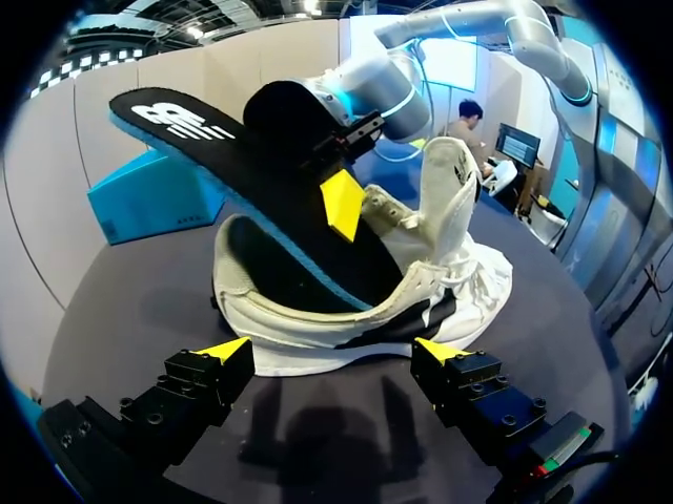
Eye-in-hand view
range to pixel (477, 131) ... 1781mm
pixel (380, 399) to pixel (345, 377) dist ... 35mm
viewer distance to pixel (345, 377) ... 166mm
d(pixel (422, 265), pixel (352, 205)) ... 54mm
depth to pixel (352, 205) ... 130mm
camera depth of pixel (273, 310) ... 125mm
